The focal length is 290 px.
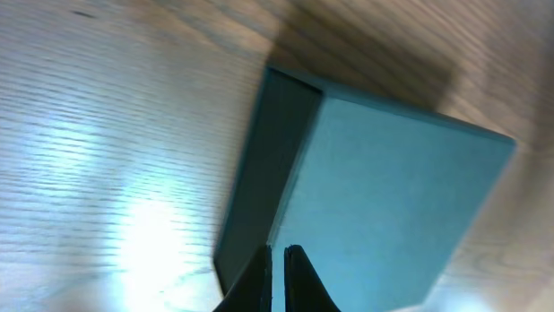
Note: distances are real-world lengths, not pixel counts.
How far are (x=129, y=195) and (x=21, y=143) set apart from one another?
6.8 cm

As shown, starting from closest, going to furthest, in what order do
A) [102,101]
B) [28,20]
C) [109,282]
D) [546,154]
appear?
[28,20] → [102,101] → [109,282] → [546,154]

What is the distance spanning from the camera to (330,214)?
17.8 cm

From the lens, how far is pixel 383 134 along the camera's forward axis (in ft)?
0.545

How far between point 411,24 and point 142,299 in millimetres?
330

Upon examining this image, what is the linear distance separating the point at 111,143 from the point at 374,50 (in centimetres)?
21.0

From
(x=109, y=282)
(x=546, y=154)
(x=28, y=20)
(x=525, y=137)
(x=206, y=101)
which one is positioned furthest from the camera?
(x=546, y=154)

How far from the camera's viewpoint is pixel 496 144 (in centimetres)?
22.1

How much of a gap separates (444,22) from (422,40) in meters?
0.027

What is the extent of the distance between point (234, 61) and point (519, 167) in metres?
0.466

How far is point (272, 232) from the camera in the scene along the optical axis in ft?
0.558

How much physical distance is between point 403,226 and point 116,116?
0.696 feet

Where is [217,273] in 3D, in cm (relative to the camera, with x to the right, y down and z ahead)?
(-5.2, 10.3, 25.5)

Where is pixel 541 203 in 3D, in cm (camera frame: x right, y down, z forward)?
(49.3, 8.9, 52.7)

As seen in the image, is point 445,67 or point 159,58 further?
point 445,67

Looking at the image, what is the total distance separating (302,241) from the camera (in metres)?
0.178

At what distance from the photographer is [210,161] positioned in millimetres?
223

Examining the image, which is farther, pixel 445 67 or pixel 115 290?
pixel 445 67

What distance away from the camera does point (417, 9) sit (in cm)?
24.0

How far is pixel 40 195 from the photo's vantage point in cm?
18.5

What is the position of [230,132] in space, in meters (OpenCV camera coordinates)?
(-0.035, -0.018, 0.220)

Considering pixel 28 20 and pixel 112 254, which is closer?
pixel 28 20

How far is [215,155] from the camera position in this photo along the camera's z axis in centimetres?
22.3
